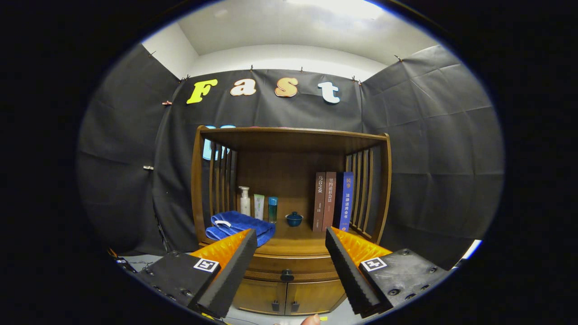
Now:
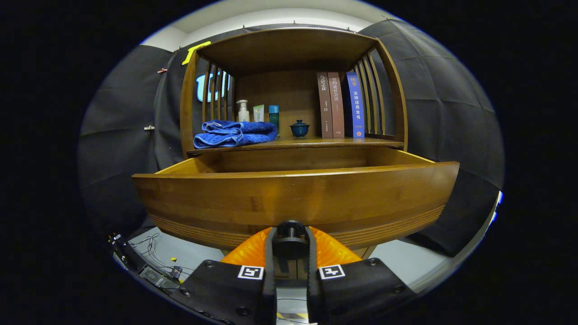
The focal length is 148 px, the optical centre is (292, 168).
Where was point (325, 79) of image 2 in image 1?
[323, 180]
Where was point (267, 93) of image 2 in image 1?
[267, 176]
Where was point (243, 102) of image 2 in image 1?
[245, 189]
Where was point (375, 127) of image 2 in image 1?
[359, 220]
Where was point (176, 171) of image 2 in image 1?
hidden
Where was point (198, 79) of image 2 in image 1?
hidden
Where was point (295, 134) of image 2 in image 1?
[289, 224]
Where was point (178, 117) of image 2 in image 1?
[177, 164]
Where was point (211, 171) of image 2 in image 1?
hidden
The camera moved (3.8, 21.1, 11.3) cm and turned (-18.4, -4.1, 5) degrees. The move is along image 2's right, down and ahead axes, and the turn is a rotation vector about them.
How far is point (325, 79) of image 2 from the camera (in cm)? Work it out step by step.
In image 1: (323, 180)
Lens distortion: too large to triangulate
Depth by eye: about 40.0 cm
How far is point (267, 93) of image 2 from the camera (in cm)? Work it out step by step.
In image 1: (267, 176)
Lens distortion: too large to triangulate
Depth by eye: about 56.6 cm
